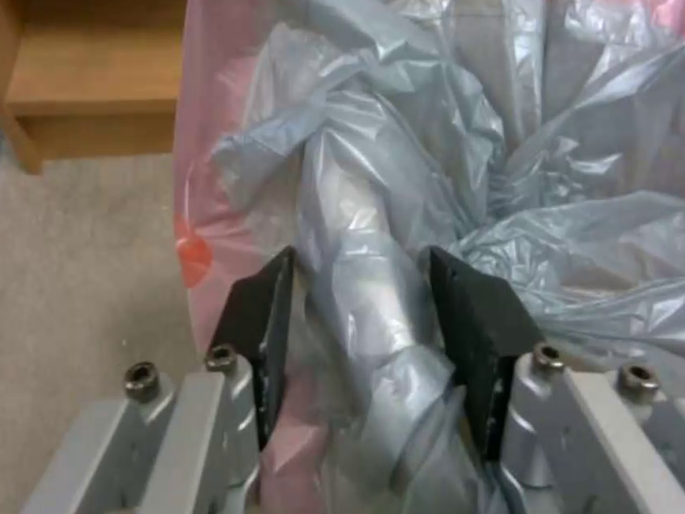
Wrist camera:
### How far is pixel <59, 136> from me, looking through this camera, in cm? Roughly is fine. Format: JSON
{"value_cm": 40}

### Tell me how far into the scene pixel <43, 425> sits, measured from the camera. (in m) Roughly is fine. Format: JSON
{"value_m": 0.31}

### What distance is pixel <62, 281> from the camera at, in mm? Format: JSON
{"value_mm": 358}

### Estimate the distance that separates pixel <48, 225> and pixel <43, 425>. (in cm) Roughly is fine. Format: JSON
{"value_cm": 15}

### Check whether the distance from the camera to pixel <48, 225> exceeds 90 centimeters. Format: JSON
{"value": false}

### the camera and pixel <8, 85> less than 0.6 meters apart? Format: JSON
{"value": true}

